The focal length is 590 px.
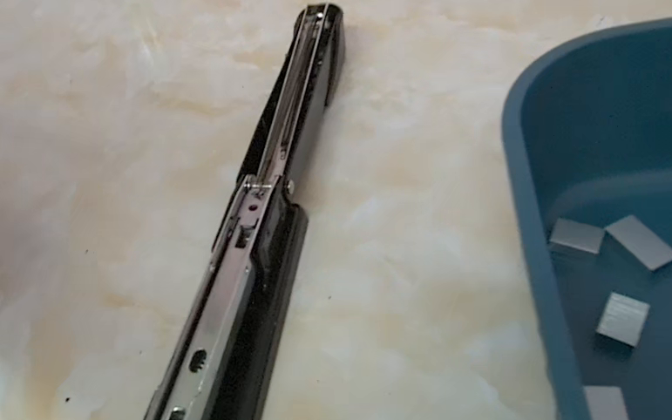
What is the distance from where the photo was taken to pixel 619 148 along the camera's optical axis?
24.4 cm

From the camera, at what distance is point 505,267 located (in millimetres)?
240

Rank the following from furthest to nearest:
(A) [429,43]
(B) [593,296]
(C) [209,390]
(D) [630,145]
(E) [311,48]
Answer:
1. (A) [429,43]
2. (E) [311,48]
3. (D) [630,145]
4. (B) [593,296]
5. (C) [209,390]

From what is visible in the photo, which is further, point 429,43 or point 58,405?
point 429,43

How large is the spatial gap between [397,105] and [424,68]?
32 millimetres

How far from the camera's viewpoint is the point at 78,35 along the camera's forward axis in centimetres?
43.8

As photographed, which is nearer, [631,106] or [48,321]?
[631,106]

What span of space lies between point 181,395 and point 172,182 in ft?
0.47

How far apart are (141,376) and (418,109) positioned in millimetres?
186

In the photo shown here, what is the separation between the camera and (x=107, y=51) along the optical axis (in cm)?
41.4

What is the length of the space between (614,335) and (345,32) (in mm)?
219

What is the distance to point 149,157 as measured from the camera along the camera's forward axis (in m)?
0.32

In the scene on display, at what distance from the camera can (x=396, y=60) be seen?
0.35m

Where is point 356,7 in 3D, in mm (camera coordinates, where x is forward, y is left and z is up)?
(395, -11, 125)

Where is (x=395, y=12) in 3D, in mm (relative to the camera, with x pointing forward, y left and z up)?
(383, -36, 117)

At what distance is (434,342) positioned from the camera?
22.2cm

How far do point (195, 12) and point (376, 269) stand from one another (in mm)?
269

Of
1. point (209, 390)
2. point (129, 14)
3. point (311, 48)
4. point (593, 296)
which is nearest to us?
point (209, 390)

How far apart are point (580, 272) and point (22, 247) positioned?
26.2cm

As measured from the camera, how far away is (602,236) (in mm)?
237

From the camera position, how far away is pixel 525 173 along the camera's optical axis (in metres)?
0.18

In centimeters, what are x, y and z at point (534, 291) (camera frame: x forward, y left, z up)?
(15.4, -5.0, -2.0)

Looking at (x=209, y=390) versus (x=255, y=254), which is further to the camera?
(x=255, y=254)
